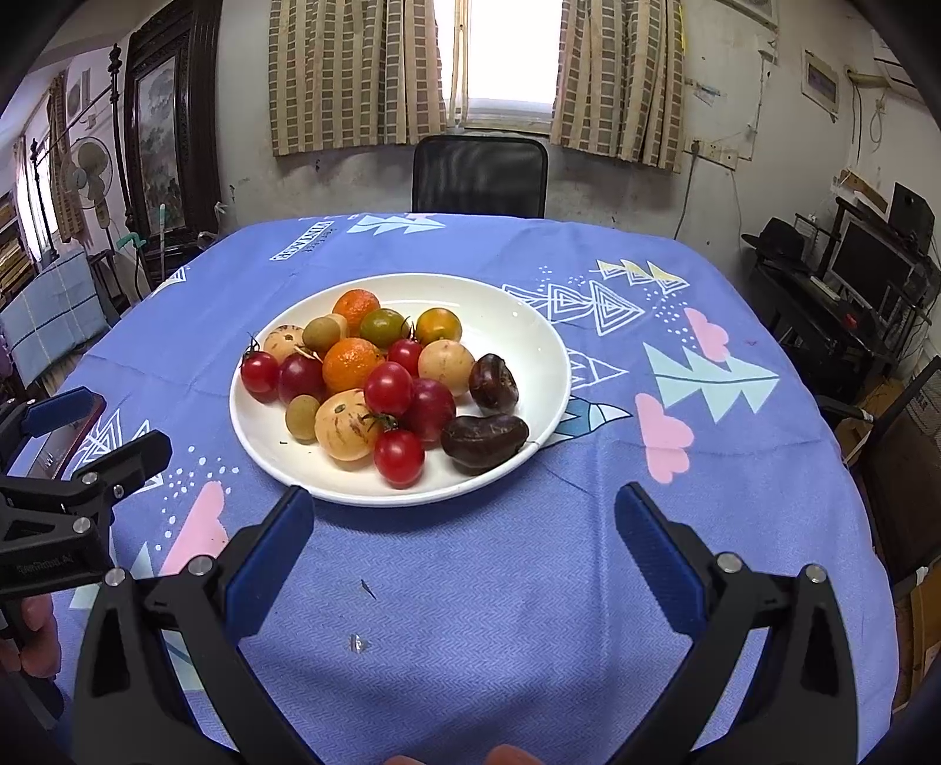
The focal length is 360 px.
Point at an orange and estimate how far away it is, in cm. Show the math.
Pixel: (351, 359)
Edges: (329, 389), (367, 341)
Span in pixels = √((367 - 329)² + (389 - 341)²) = 61 px
Physical span ≈ 4.2 cm
Depth = focal length × physical span / span in pixels = 360 × 4.2 / 61 = 24.8 cm
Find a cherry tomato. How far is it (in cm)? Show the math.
Pixel: (400, 455)
Edges: (373, 459), (424, 459)
Span in pixels = 424 - 373 = 51 px
Physical span ≈ 2.9 cm
Depth = focal length × physical span / span in pixels = 360 × 2.9 / 51 = 20.5 cm
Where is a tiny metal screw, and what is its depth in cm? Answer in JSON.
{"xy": [730, 561], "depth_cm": 6.0}
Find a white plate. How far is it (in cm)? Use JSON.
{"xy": [504, 328], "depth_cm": 31.7}
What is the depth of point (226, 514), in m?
0.187
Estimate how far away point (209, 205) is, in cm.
113.9
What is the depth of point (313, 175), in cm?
120.7
